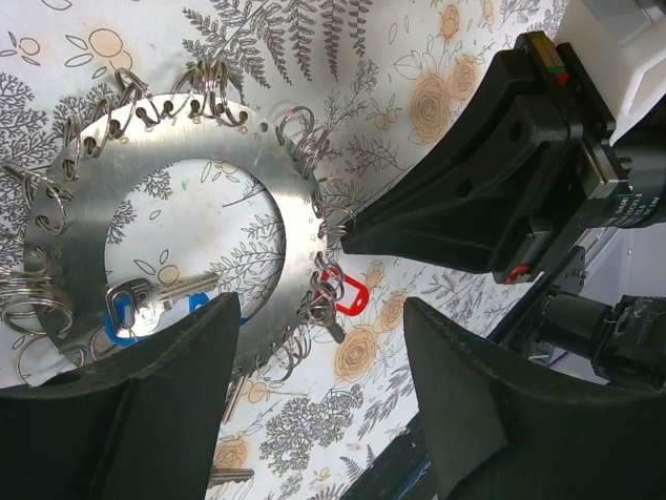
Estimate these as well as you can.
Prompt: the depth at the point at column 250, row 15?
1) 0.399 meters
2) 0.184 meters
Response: 2) 0.184 meters

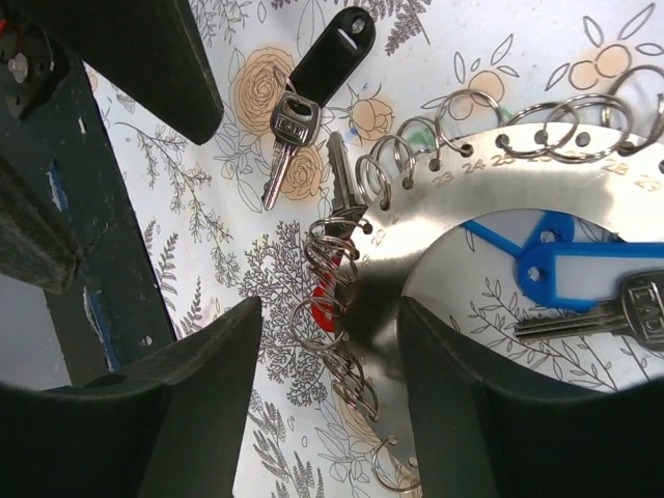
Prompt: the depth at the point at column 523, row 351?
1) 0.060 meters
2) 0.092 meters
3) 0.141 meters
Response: 3) 0.141 meters

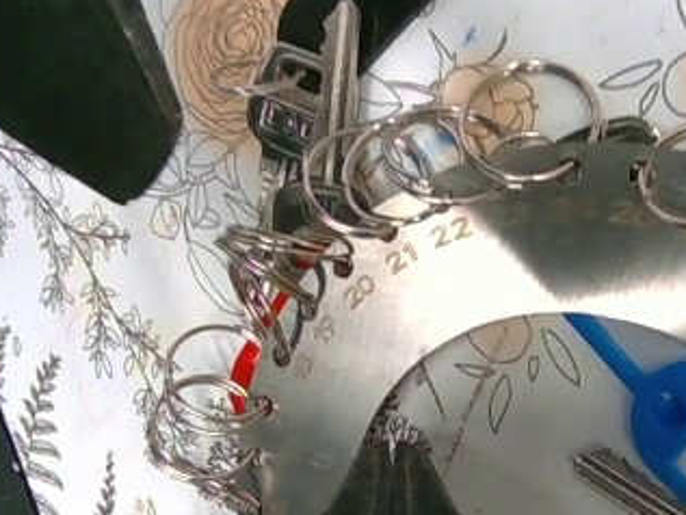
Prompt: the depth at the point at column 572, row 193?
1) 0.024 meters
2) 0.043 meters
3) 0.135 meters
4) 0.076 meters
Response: 3) 0.135 meters

